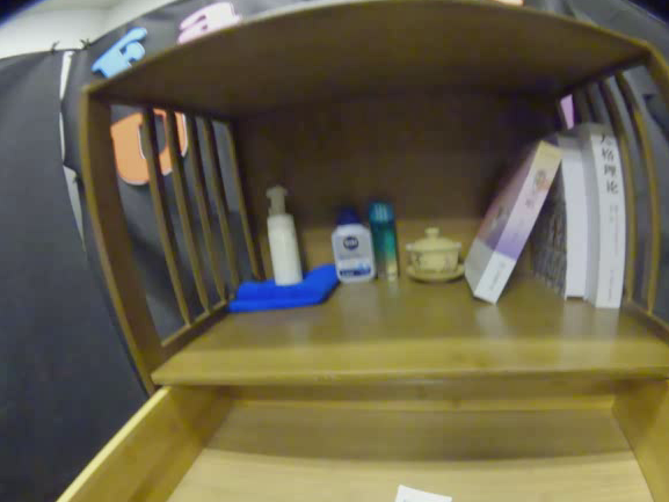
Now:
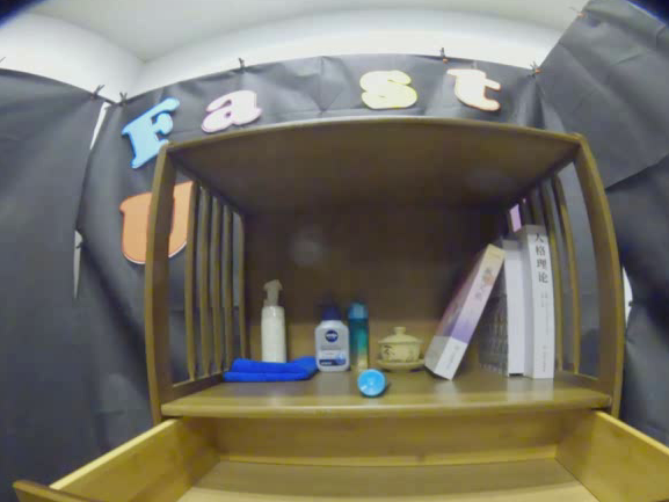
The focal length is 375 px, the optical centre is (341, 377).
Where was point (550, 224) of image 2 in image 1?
[618, 126]
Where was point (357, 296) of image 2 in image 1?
[379, 193]
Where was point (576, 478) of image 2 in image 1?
[631, 447]
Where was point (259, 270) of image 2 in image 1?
[258, 175]
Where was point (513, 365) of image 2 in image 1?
[572, 286]
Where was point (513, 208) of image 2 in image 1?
[564, 98]
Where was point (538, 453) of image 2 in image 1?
[594, 403]
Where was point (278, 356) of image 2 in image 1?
[292, 271]
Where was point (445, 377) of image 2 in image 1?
[489, 300]
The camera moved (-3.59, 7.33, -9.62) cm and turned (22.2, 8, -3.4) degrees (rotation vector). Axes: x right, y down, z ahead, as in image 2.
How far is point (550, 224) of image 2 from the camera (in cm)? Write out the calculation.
Match in image 1: (618, 126)
Lens distortion: too large to triangulate
Depth: about 46.1 cm
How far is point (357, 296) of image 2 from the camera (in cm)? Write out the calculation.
Match in image 1: (379, 193)
Lens distortion: too large to triangulate
Depth: about 70.5 cm
